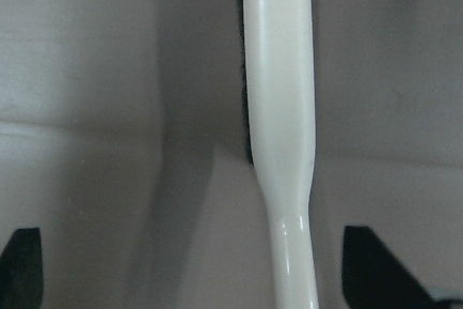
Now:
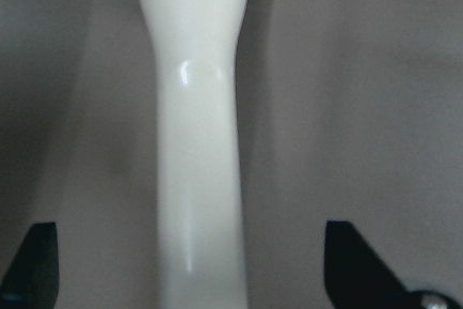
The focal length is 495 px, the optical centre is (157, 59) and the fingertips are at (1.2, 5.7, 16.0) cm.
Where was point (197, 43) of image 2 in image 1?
[290, 206]
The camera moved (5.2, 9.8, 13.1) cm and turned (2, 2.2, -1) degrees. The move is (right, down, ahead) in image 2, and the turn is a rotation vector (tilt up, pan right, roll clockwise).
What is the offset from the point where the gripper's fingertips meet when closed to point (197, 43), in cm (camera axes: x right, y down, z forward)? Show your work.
Same point in image 1: (290, 206)
Lens distortion: small
Corrected for the turn = (290, 206) rotated by (-2, -2.2, 1) degrees = (268, 226)
Disparity in y = 226 − 43 = 183 px
Pixels from centre = 226 − 59 = 167 px
Depth = (focal length × move down − pixels from centre × move ahead) ÷ disparity = (495 × 9.8 − 167 × 13.1) ÷ 183 = (4851 − 2187.7) ÷ 183 = 2663.3 ÷ 183 = 14.6 cm
Right of the camera = (x − centre x) × depth ÷ focal length = (197 − 157) × 14.6 ÷ 495 = 1.2 cm
Down from the camera = (y − centre y) × depth ÷ focal length = (43 − 59) × 14.6 ÷ 495 = -0.5 cm
From the fingertips = (right, down, depth) − fingertips = (1.2, -0.5, 14.6) − (1.2, 5.7, 16.0) = (0.0, -6.2, -1.4) cm
If I closed now, would that point be between the fingertips? no
